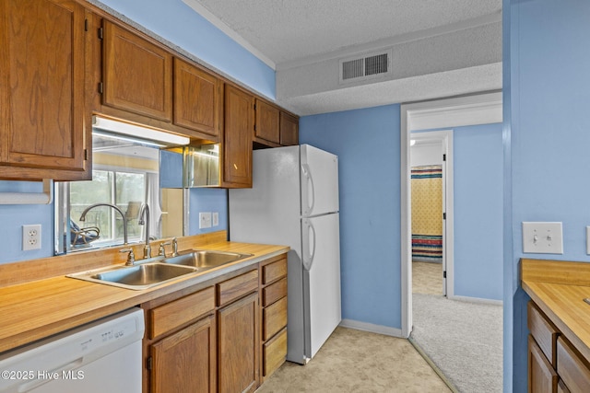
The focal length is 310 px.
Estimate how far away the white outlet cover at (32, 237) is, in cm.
146.6
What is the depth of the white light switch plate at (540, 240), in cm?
127.3
